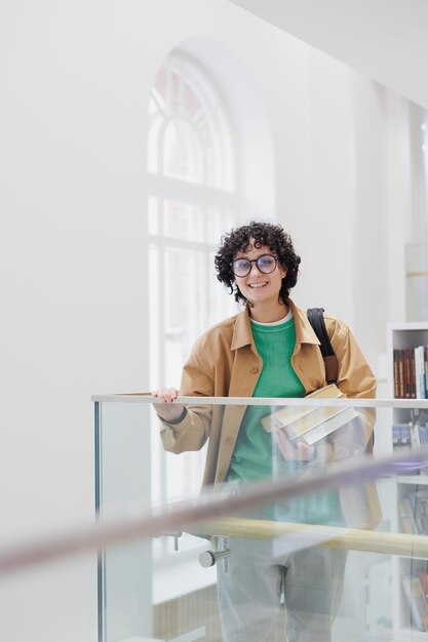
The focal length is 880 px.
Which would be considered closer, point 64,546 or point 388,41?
point 64,546

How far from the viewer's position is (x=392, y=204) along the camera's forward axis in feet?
21.5

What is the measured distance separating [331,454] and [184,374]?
1.86 ft

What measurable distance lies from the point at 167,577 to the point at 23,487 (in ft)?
5.85

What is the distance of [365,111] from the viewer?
632cm

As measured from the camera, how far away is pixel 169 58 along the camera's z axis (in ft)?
18.5

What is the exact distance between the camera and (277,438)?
238 cm

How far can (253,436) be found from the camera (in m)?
2.41

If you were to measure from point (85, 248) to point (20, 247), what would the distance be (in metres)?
0.46

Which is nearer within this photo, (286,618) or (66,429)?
(286,618)

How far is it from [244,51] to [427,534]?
14.2ft

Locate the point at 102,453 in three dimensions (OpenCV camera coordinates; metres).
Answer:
(-0.36, 0.43, 2.85)

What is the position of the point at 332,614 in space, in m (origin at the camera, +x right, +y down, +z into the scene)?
(0.31, 0.77, 2.30)

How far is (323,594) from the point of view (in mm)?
2303

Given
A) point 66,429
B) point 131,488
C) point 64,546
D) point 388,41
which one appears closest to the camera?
point 64,546

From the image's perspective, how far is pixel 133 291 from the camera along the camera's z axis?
481 cm

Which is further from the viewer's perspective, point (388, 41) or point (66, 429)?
point (66, 429)

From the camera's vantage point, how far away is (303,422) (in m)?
2.35

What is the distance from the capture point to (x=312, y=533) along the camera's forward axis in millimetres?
2240

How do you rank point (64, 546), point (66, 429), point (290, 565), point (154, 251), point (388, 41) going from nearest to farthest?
1. point (64, 546)
2. point (290, 565)
3. point (388, 41)
4. point (66, 429)
5. point (154, 251)

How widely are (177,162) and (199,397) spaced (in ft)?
11.6

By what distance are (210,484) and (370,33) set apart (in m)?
1.97

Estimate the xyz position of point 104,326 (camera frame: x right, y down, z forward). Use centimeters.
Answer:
(-57, 3, 459)
